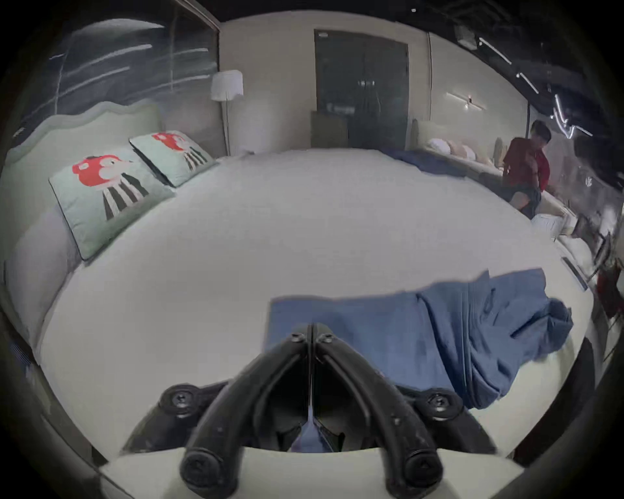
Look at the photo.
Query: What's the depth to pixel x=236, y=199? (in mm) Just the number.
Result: 440
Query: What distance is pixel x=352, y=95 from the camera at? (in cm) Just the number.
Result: 202.3
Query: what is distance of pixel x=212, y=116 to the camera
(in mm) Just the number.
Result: 1764
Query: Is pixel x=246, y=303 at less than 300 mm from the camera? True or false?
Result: True.
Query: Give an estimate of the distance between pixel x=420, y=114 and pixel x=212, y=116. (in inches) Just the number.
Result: 122.5
